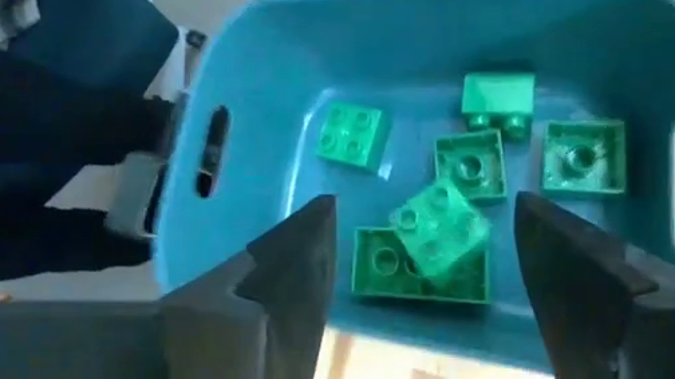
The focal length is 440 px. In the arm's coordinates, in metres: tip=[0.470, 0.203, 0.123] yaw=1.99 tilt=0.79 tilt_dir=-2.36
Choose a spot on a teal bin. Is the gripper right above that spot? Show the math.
Teal bin: at (252, 71)
Spot straight below the gripper: (472, 253)
Offset right in the image ≈ -0.101 m
Offset up in the image ≈ 0.092 m
Image right, in the arm's axes = (cos(yaw), sin(yaw)) = (cos(1.99), sin(1.99)) = (-0.407, 0.913)
Image up, in the arm's axes = (-sin(yaw), cos(yaw)) = (-0.913, -0.407)
Move = offset right × image right + offset up × image up = -0.101 × (-0.407, 0.913) + 0.092 × (-0.913, -0.407) = (-0.043, -0.130) m
Goal = tip + move = (0.470, 0.203) + (-0.043, -0.130) = (0.427, 0.073) m
Length of the move = √((-0.043)² + (-0.130)²) = 0.137 m
Lined up (within 0.02 m)? 0.137 ≥ 0.02, so no
